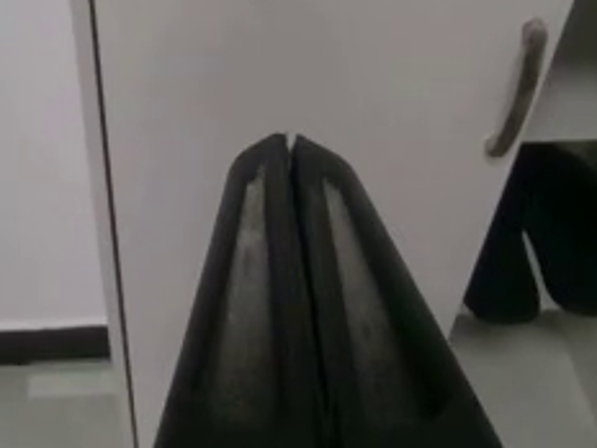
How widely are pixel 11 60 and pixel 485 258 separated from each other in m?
0.47

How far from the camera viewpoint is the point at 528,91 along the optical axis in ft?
1.55

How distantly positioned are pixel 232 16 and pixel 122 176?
121 millimetres

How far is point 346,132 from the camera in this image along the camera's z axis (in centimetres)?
48.4

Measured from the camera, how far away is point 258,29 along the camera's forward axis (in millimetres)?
421

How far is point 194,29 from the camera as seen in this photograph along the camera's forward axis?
414 millimetres

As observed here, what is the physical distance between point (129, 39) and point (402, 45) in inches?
5.58

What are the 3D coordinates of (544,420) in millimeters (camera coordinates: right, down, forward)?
(265, 215, 960)

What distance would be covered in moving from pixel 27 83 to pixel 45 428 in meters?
0.47

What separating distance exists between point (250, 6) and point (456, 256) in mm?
254

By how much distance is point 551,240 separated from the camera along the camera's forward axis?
829 mm

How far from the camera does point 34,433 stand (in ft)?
3.34

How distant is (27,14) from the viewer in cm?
70.8

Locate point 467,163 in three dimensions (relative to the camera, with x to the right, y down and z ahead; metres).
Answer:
(0.100, -0.037, 0.520)

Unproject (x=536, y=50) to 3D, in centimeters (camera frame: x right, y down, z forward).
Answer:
(12.3, -9.2, 45.3)

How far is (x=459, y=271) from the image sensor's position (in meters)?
0.60

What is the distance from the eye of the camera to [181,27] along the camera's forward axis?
0.41 m
